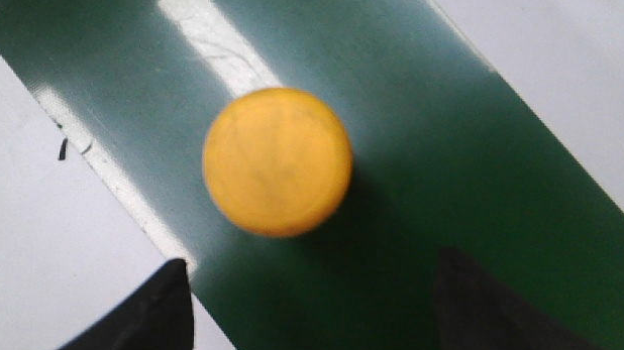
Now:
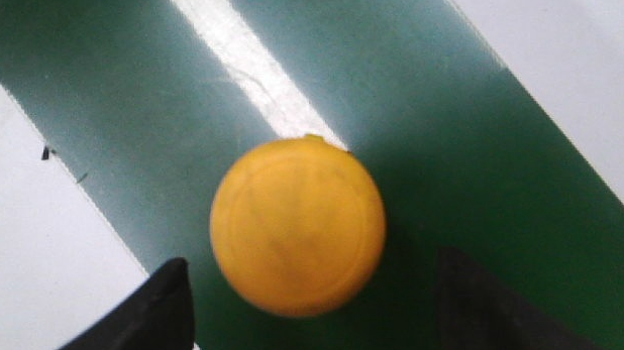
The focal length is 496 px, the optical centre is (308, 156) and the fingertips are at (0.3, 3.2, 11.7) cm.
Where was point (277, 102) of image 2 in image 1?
[261, 76]
